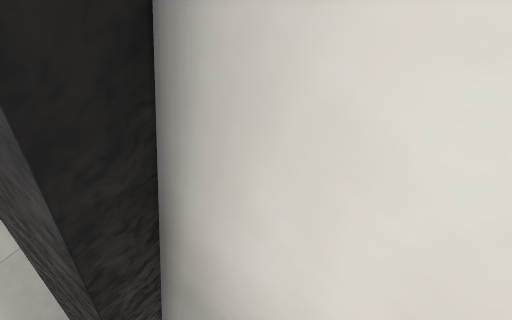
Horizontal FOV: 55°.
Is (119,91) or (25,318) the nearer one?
(119,91)

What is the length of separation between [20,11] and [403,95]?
0.186 meters

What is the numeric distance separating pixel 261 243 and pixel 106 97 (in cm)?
17.8

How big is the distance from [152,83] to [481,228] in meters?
0.252

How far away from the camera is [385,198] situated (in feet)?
0.881

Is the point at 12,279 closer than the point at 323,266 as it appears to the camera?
No

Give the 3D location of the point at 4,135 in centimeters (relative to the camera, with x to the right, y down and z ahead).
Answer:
(-16.3, -1.6, 31.8)

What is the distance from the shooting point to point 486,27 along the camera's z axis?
0.565 feet

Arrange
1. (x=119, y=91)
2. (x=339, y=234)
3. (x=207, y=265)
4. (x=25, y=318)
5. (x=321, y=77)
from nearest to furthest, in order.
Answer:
(x=321, y=77), (x=339, y=234), (x=119, y=91), (x=207, y=265), (x=25, y=318)

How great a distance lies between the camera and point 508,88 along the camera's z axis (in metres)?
0.180

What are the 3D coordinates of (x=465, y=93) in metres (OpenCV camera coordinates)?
(0.083, -0.026, 0.194)

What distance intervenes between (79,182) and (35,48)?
15.1cm

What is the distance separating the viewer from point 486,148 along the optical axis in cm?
20.3

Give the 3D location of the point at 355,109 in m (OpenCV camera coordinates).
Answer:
(0.049, -0.025, 0.243)

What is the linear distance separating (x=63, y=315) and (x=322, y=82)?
1556mm

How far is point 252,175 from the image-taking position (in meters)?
0.359

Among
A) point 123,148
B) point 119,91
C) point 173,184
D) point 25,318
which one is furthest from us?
point 25,318

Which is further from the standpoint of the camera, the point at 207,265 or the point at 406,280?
the point at 207,265

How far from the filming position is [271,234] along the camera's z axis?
1.305 feet

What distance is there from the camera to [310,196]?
12.64 inches

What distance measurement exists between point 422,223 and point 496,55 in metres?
0.110

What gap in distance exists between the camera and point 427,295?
11.69 inches

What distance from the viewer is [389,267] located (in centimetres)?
30.7
